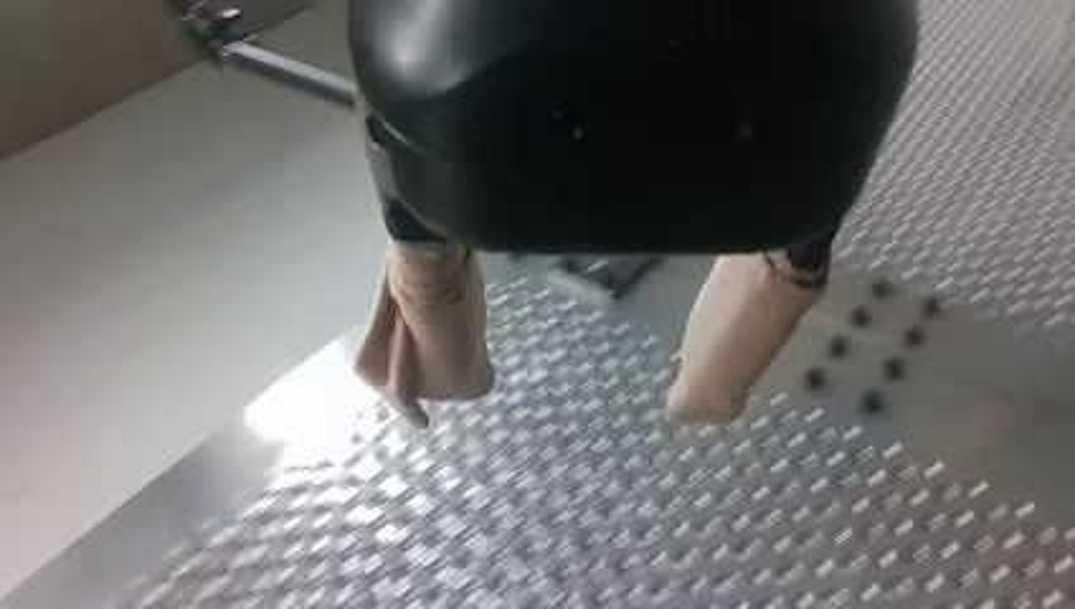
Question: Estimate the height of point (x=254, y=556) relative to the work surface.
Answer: 0 cm

